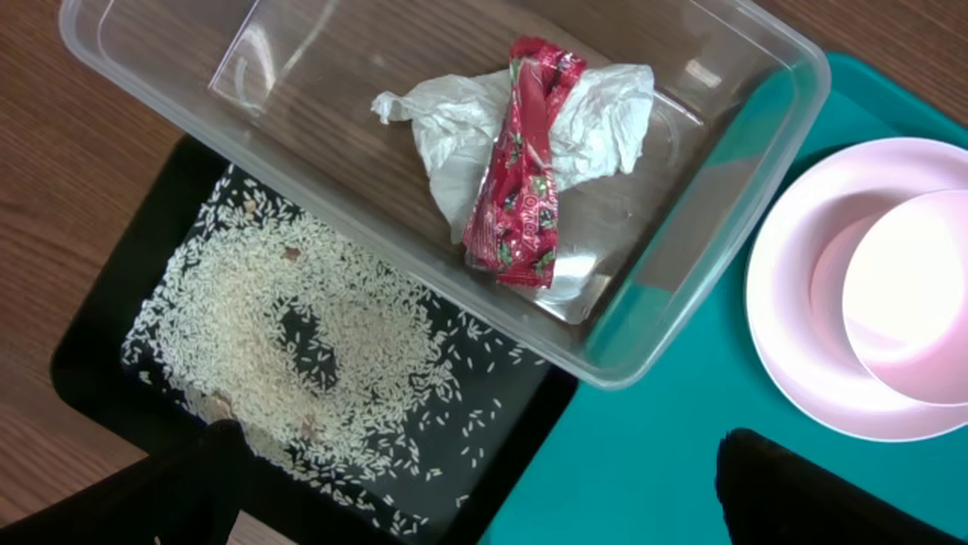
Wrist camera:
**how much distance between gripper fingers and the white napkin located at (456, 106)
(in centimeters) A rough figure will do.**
approx 21 centimeters

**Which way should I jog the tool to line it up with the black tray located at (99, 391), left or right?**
For the black tray located at (99, 391), it's left.

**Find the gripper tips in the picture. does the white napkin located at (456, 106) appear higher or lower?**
The white napkin located at (456, 106) is higher in the picture.

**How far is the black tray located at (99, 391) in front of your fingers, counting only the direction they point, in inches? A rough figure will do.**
Looks like 7 inches.

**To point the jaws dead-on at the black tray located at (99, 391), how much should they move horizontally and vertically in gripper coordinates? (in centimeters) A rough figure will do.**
It's 24 centimeters left and 13 centimeters down.

